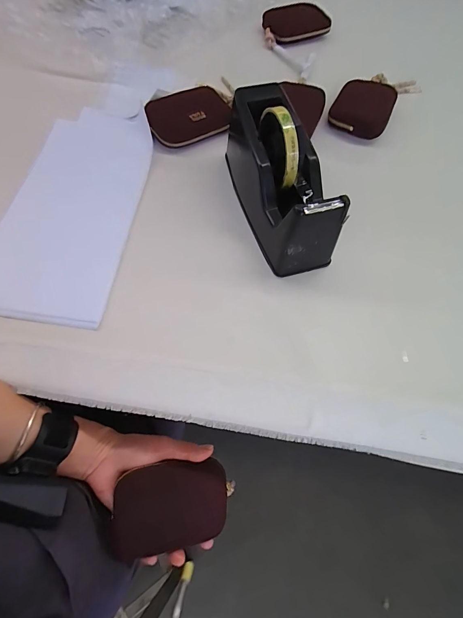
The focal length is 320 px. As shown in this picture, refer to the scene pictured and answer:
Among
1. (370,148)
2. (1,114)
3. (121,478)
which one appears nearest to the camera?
(121,478)

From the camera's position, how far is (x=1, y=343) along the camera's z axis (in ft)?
1.052

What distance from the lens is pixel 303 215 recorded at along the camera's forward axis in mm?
293

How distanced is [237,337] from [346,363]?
11.3cm

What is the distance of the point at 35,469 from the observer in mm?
295

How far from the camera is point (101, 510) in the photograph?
333 mm

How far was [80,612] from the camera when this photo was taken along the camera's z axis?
276 mm

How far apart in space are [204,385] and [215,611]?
82.7 cm

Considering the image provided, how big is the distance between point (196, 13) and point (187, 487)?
769 mm

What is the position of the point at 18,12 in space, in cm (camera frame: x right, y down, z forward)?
(-34.5, -48.1, 52.8)

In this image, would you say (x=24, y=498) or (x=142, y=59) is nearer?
(x=24, y=498)

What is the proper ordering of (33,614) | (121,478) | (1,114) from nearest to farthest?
(33,614) < (121,478) < (1,114)

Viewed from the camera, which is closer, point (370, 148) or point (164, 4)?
point (370, 148)

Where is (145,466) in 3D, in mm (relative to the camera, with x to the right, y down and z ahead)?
(-90, 165, 343)

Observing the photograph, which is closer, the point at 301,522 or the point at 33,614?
the point at 33,614

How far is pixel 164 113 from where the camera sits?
1.458 ft

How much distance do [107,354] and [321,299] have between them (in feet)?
0.756

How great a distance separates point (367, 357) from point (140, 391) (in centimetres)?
22.9

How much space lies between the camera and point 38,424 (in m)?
0.305

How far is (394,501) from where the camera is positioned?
3.043 feet

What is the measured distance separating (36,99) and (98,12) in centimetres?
20.2

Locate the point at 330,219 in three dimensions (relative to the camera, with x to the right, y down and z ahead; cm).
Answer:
(9.2, -8.3, 30.2)

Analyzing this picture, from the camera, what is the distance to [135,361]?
315mm
